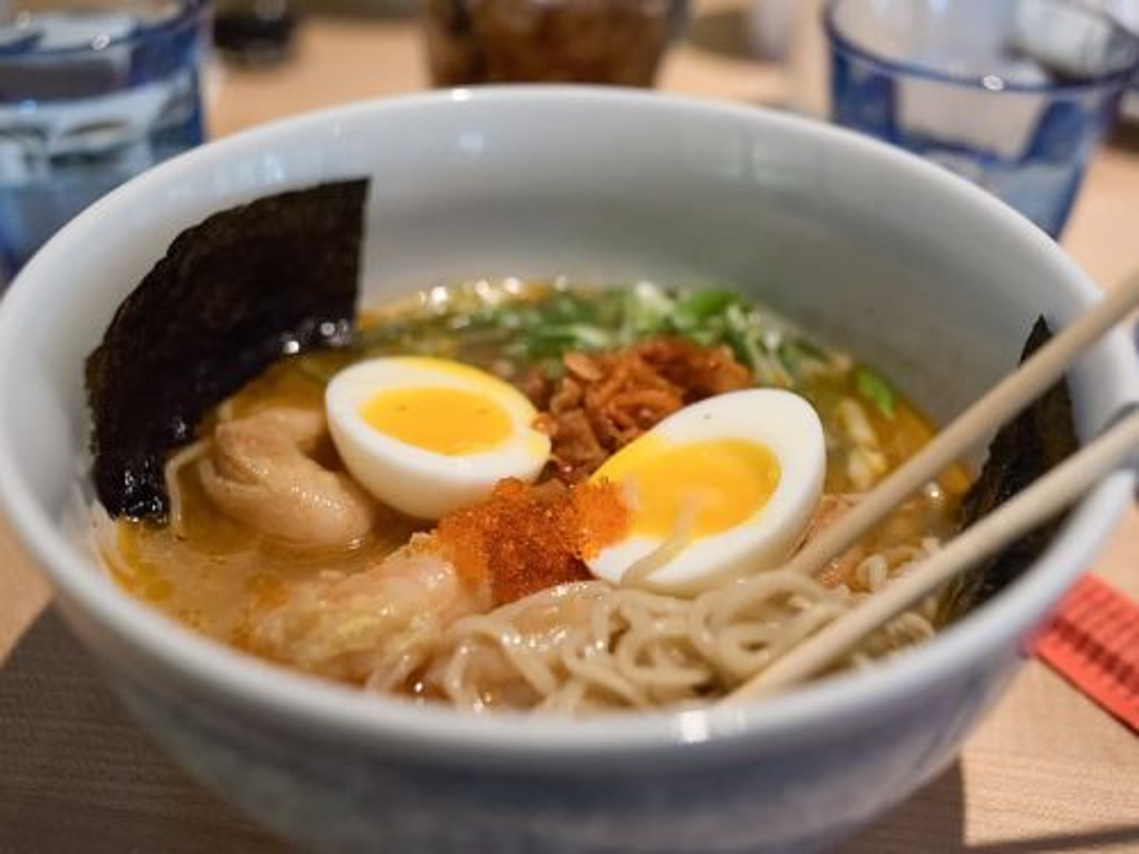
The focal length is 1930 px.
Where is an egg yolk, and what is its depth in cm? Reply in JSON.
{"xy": [693, 483], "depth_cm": 37.7}
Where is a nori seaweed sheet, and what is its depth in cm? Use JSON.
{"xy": [217, 329], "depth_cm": 41.1}
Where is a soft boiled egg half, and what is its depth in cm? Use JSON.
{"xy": [716, 493], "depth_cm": 37.5}
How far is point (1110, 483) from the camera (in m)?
0.300
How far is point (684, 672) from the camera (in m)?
0.320
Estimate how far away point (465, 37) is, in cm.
51.4
